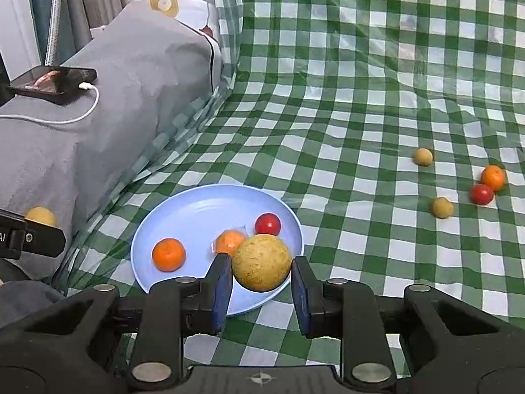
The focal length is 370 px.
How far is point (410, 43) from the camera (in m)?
0.66
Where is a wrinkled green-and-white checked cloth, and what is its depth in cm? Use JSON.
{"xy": [391, 19], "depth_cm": 65.3}
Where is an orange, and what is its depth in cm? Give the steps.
Location: (167, 253)
Edge pixels: (160, 240), (176, 269)
Size in pixels = √((176 − 160)² + (269 − 240)²) = 33 px
True size ≈ 3.7 cm
Depth = focal length × true size / size in pixels = 370 × 3.7 / 33 = 41.5 cm
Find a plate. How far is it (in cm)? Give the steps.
Location: (197, 215)
Edge pixels: (131, 249), (292, 210)
Size in pixels = √((292 − 131)² + (249 − 210)²) = 166 px
True size ≈ 19.7 cm
Depth = focal length × true size / size in pixels = 370 × 19.7 / 166 = 43.9 cm
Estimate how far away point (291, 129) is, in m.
0.62
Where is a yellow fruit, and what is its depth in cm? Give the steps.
Location: (261, 260)
Edge pixels: (241, 243), (281, 283)
Size in pixels = √((281 − 241)² + (283 − 243)²) = 57 px
True size ≈ 2.1 cm
Depth = focal length × true size / size in pixels = 370 × 2.1 / 57 = 13.6 cm
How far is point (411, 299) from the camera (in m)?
0.09
